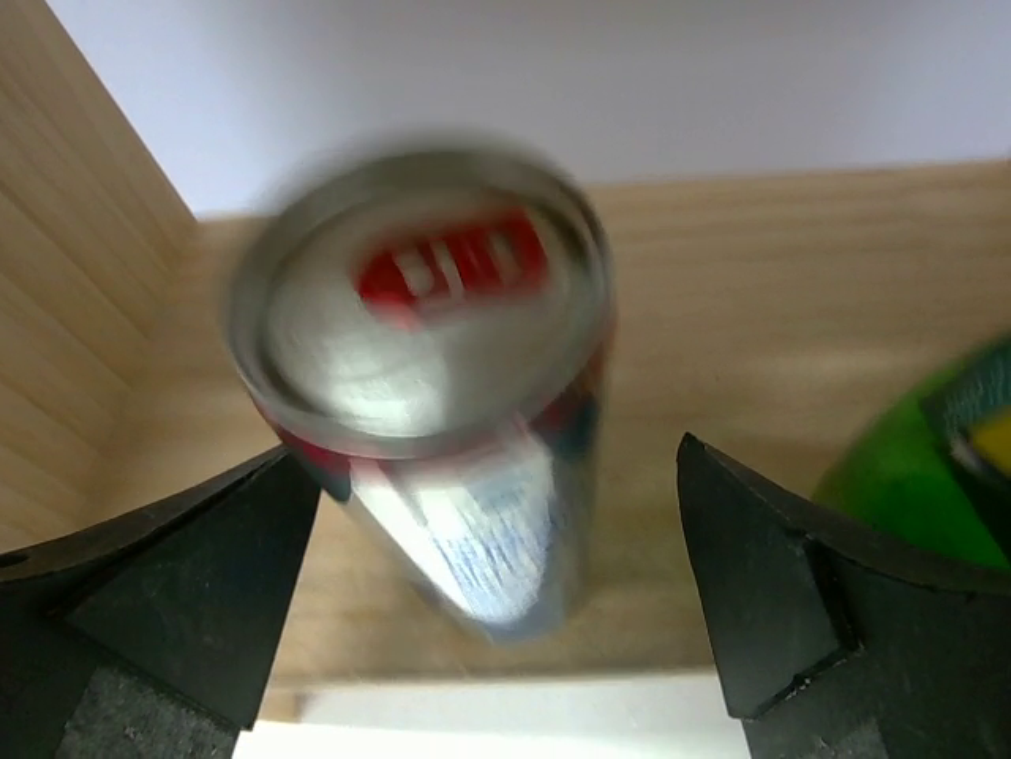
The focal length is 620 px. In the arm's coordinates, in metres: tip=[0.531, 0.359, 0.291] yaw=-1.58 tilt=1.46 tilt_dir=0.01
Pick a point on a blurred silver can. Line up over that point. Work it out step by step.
Blurred silver can: pixel (443, 396)
Spot straight below the gripper: (496, 453)
Error right in the image ≈ 0.005 m (measured in the arm's xy plane; from this camera angle, the point appears left of the landing spot)
Error up in the image ≈ -0.030 m (measured in the arm's xy plane; from this camera angle, the point appears above the landing spot)
Image right, in the arm's axes = (cos(yaw), sin(yaw)) = (cos(-1.58), sin(-1.58)) = (-0.009, -1.000)
Image up, in the arm's axes = (-sin(yaw), cos(yaw)) = (1.000, -0.009)
Move = error right * image right + error up * image up = 0.005 * (-0.009, -1.000) + (-0.030) * (1.000, -0.009) = (-0.030, -0.005) m
New position = tip + move = (0.531, 0.359) + (-0.030, -0.005) = (0.501, 0.354) m
Distance to move = sqrt((-0.030)^2 + (-0.005)^2) = 0.030 m
Already lined up (within 0.02 m)? 0.030 >= 0.02, so no
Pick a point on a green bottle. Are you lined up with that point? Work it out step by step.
Green bottle: pixel (934, 460)
Spot straight below the gripper: (496, 453)
Error right in the image ≈ 0.078 m
Error up in the image ≈ -0.021 m
Image right, in the arm's axes = (cos(yaw), sin(yaw)) = (cos(-1.58), sin(-1.58)) = (-0.009, -1.000)
Image up, in the arm's axes = (-sin(yaw), cos(yaw)) = (1.000, -0.009)
Move = error right * image right + error up * image up = 0.078 * (-0.009, -1.000) + (-0.021) * (1.000, -0.009) = (-0.022, -0.078) m
New position = tip + move = (0.531, 0.359) + (-0.022, -0.078) = (0.509, 0.281) m
Distance to move = sqrt((-0.022)^2 + (-0.078)^2) = 0.081 m
Lined up (within 0.02 m)? 0.081 >= 0.02, so no
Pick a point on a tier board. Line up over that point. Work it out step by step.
Tier board: pixel (790, 318)
Spot straight below the gripper: (496, 453)
Error right in the image ≈ 0.100 m
Error up in the image ≈ 0.081 m
Image right, in the arm's axes = (cos(yaw), sin(yaw)) = (cos(-1.58), sin(-1.58)) = (-0.009, -1.000)
Image up, in the arm's axes = (-sin(yaw), cos(yaw)) = (1.000, -0.009)
Move = error right * image right + error up * image up = 0.100 * (-0.009, -1.000) + 0.081 * (1.000, -0.009) = (0.080, -0.101) m
New position = tip + move = (0.531, 0.359) + (0.080, -0.101) = (0.611, 0.258) m
Distance to move = sqrt(0.080^2 + (-0.101)^2) = 0.129 m
Already lined up (within 0.02 m)? 0.129 >= 0.02, so no
